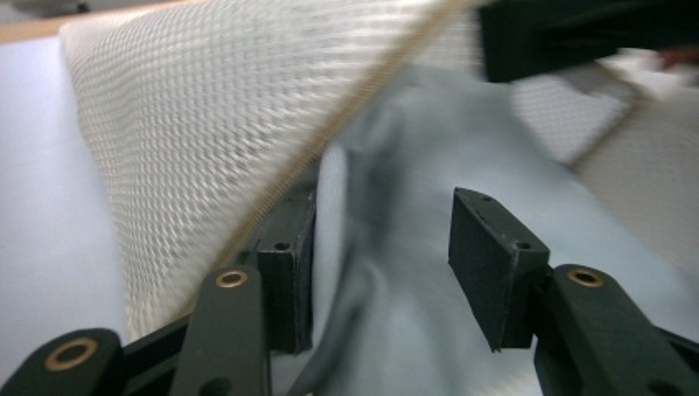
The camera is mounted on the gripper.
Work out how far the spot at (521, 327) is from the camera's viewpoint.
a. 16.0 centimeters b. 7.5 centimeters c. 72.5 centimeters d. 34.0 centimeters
b
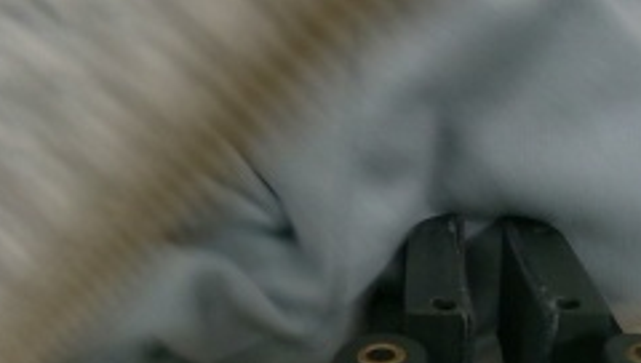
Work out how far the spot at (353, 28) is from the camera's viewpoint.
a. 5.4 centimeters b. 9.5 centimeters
b
